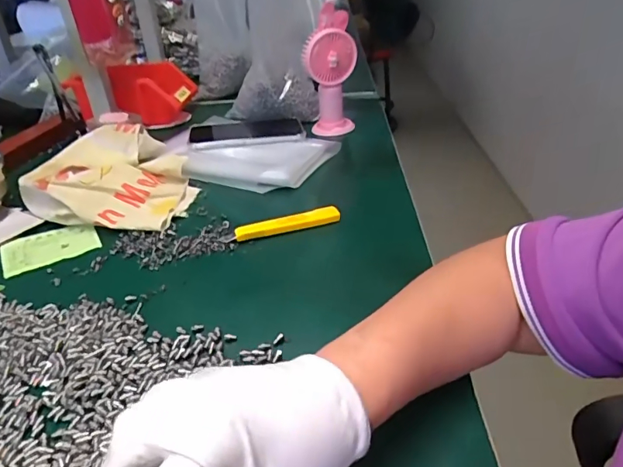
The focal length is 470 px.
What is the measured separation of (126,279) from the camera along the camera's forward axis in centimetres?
45.1

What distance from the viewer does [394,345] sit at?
264 millimetres

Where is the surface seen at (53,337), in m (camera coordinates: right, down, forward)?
(-0.213, 0.086, 0.385)

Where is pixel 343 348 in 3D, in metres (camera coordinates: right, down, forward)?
(0.018, 0.066, 0.267)

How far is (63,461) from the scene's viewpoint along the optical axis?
0.976 ft

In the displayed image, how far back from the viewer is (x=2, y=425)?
1.061ft

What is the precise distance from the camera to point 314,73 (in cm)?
71.2

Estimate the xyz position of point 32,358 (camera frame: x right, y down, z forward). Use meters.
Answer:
(-0.219, 0.099, 0.368)

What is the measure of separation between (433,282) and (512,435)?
473 millimetres

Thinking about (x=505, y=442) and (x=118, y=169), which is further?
(x=505, y=442)

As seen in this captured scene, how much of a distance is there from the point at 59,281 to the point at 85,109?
44.1 centimetres

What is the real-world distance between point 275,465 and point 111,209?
42.2 centimetres

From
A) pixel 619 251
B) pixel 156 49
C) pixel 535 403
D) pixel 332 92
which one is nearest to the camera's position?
pixel 619 251

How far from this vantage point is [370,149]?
0.692 m

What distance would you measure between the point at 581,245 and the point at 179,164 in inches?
18.86

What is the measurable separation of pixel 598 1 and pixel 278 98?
0.448m

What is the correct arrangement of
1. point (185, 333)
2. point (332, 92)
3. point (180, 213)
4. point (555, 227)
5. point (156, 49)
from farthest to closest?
point (156, 49) → point (332, 92) → point (180, 213) → point (185, 333) → point (555, 227)

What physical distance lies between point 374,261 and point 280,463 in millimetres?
326

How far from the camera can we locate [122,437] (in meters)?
0.197

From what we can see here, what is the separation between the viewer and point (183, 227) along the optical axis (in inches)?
20.91

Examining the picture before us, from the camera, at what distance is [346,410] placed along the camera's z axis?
0.740 feet

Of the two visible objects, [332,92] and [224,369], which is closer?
[224,369]

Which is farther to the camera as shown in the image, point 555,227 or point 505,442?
point 505,442
